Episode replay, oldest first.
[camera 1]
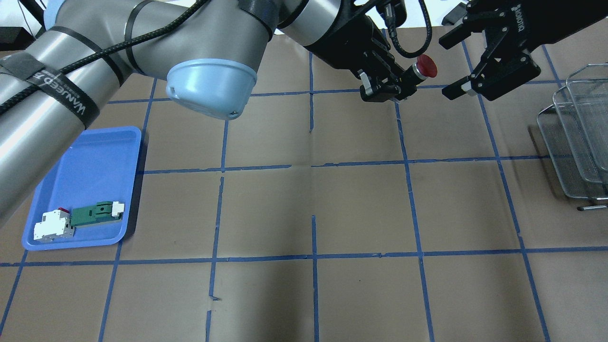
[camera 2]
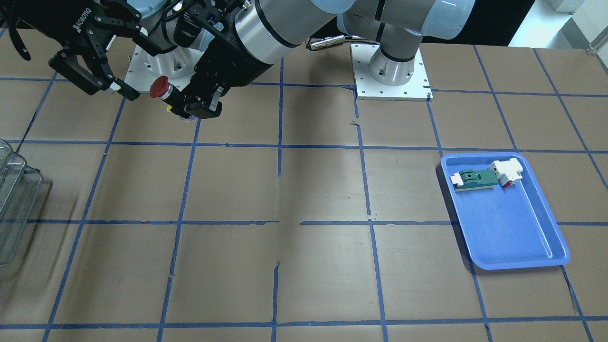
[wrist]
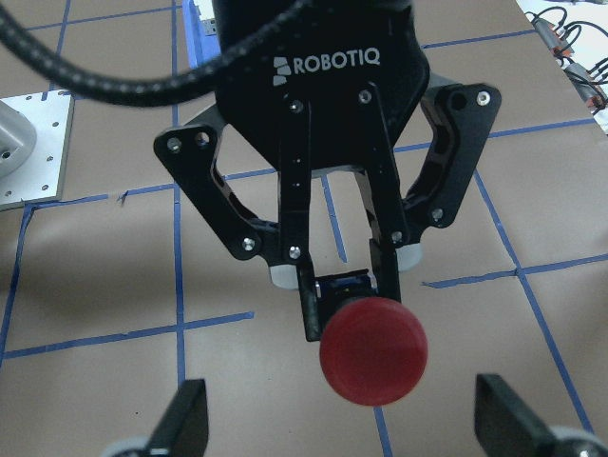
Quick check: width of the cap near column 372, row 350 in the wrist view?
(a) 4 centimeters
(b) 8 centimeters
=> a
